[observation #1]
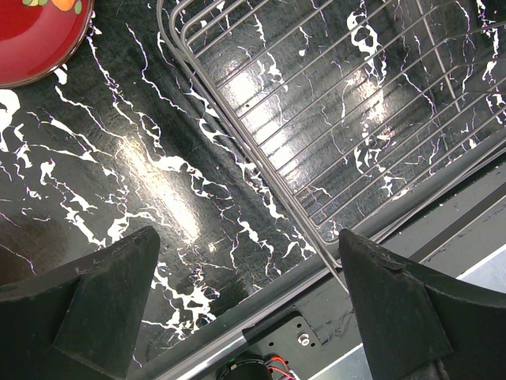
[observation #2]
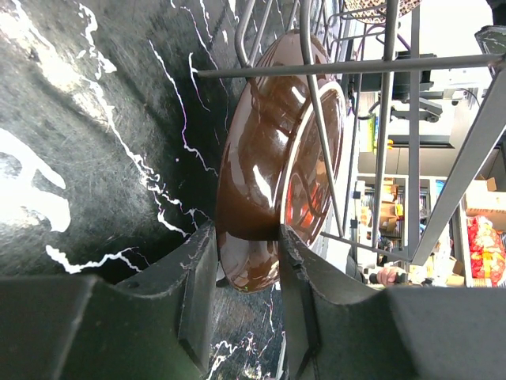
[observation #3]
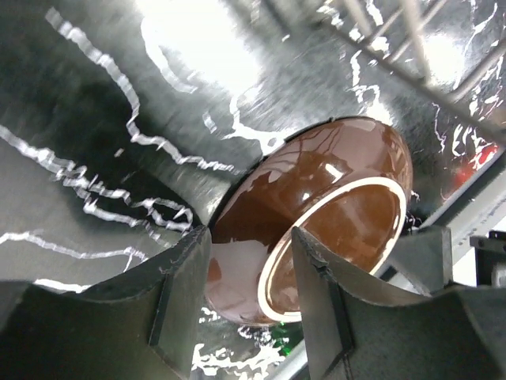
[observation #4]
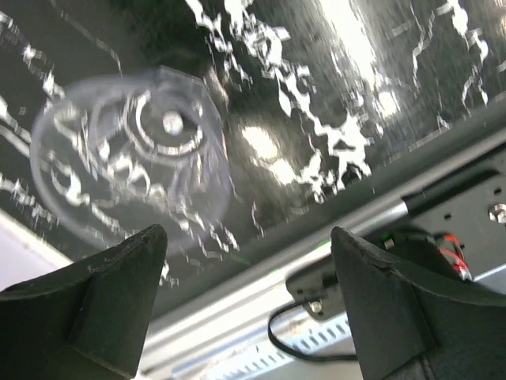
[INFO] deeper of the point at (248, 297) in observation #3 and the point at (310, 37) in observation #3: point at (248, 297) in observation #3
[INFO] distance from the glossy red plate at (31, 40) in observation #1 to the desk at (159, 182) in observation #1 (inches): 5.5
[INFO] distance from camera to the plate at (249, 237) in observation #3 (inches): 5.8
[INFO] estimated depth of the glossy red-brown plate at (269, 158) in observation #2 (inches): 5.2
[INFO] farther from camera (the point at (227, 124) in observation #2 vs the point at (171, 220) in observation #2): point at (227, 124) in observation #2
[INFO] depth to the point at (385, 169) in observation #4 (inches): 9.4
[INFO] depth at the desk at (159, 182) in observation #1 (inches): 11.3
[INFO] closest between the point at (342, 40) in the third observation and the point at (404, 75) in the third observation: point at (342, 40) in the third observation
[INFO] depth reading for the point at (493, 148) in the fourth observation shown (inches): 9.3
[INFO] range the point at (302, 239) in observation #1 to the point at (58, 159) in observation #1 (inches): 9.9
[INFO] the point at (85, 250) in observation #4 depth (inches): 10.4
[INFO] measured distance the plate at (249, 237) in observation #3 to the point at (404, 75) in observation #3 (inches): 4.6
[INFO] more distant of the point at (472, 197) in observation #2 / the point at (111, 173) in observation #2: point at (472, 197) in observation #2
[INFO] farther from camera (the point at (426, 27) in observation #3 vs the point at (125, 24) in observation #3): point at (426, 27) in observation #3
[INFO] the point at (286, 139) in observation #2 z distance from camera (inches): 5.4
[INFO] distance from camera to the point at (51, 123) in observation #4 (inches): 8.2
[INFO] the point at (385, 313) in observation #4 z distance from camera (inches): 3.6
